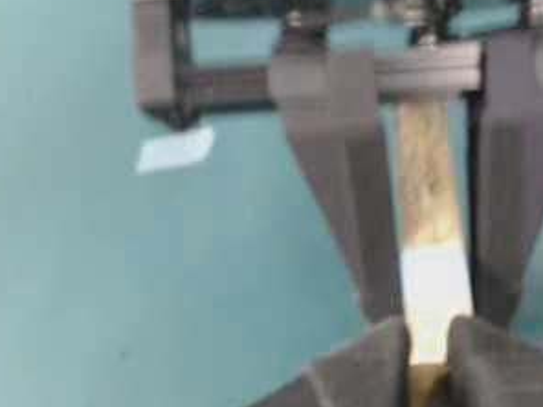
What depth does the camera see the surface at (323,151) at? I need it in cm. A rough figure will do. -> Roughly 26 cm.
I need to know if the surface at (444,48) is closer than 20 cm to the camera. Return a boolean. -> false
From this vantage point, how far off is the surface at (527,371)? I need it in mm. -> Approximately 123 mm.
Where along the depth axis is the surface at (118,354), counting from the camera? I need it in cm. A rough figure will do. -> Approximately 38 cm.
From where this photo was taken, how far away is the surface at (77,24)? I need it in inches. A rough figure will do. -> 21 in or so.
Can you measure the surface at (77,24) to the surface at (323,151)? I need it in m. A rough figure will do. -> About 0.31 m, straight-line.
